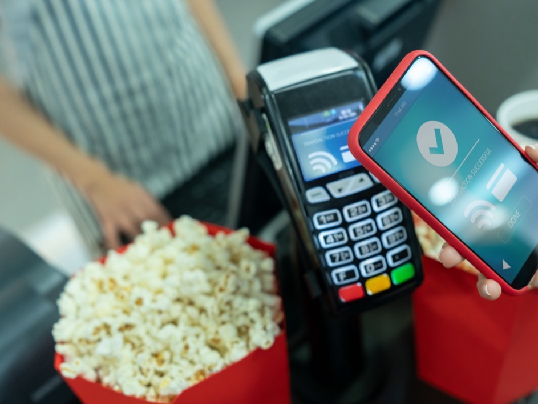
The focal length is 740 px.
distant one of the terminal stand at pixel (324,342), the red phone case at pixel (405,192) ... the terminal stand
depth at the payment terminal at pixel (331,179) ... 457 millimeters
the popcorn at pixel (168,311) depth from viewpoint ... 472 millimeters
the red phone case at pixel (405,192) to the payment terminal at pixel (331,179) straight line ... 55 millimeters
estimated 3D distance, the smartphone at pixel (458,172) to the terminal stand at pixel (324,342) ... 169 millimeters
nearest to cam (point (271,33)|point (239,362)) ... point (239,362)
